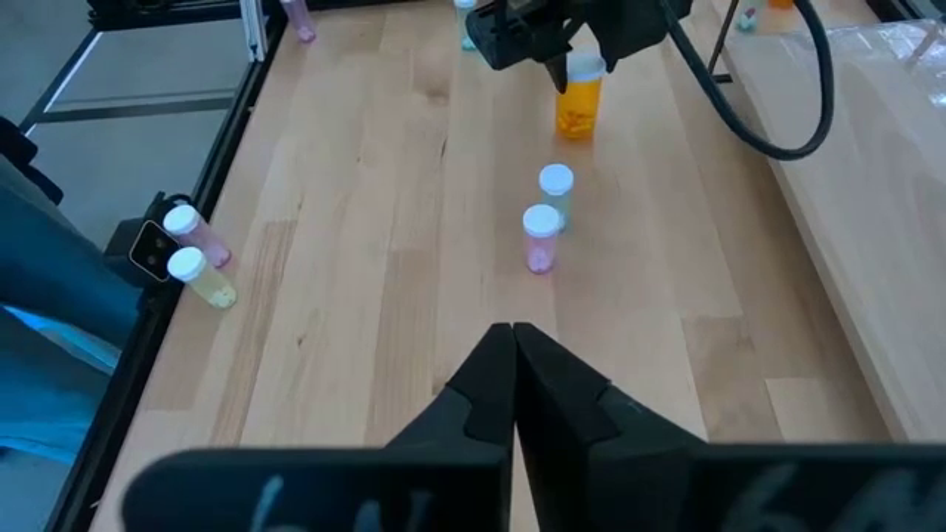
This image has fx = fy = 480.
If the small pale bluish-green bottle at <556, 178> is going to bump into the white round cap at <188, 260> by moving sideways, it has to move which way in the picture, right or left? left
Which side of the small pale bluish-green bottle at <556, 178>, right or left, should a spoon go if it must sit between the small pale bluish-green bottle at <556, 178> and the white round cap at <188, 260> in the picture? left
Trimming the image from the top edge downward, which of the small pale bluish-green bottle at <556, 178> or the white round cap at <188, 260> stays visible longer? the white round cap
